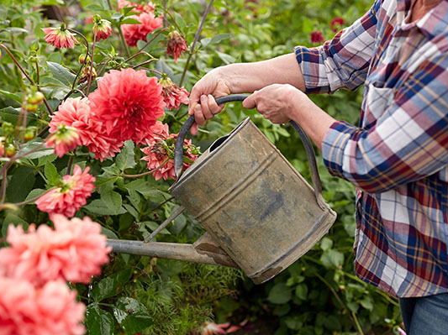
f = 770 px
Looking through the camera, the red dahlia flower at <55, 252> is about 0.94 m away.
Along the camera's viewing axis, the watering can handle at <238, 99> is 1.35 m out.
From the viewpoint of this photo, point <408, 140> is 1.17 m away.
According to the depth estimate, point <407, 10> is 1.27 m from the camera.
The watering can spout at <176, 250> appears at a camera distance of 1.35 m.
